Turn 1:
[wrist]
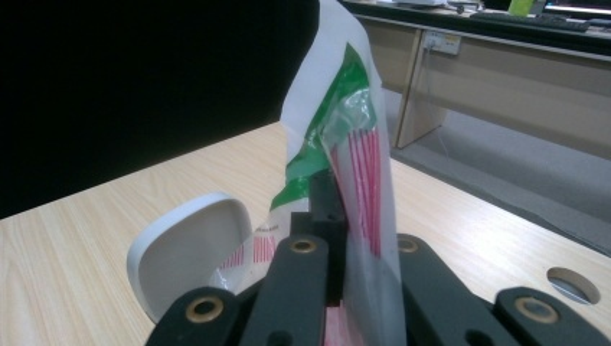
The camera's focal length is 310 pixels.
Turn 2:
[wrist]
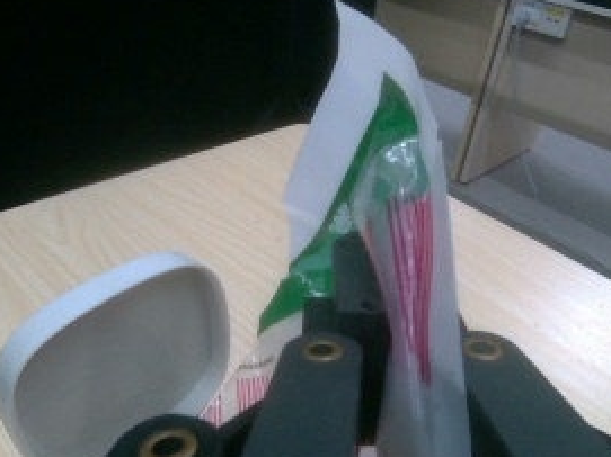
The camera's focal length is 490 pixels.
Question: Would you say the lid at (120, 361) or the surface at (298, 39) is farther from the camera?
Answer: surface at (298, 39)

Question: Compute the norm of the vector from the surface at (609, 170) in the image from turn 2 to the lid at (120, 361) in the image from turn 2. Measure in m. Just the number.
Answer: 2.32

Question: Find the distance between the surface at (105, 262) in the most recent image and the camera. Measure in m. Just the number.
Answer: 0.43

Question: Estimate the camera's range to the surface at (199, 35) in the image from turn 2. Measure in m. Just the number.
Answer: 0.94

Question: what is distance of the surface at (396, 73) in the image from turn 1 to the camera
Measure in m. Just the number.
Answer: 1.65

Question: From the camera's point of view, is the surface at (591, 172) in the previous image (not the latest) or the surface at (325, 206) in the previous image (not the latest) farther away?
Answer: surface at (591, 172) in the previous image (not the latest)

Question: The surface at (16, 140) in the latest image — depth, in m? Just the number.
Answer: 0.78

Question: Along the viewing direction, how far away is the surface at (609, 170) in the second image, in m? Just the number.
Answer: 2.02

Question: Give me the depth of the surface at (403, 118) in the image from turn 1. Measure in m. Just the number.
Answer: 1.70

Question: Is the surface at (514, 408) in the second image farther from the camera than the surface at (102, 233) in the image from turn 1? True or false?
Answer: False.

